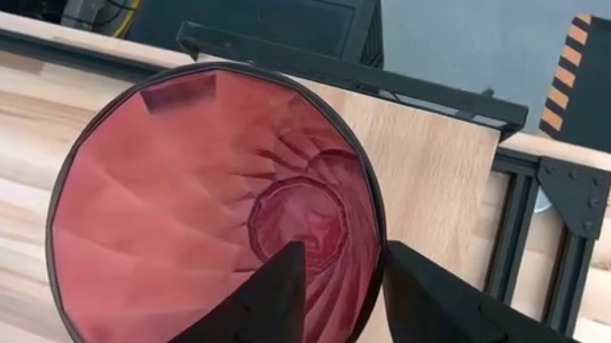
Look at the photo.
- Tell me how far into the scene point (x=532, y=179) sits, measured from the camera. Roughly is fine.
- 37 centimetres
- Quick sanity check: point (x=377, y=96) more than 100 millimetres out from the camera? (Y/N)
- Y
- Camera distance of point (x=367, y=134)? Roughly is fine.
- 26 centimetres
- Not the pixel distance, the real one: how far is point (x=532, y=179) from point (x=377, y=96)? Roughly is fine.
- 19 centimetres
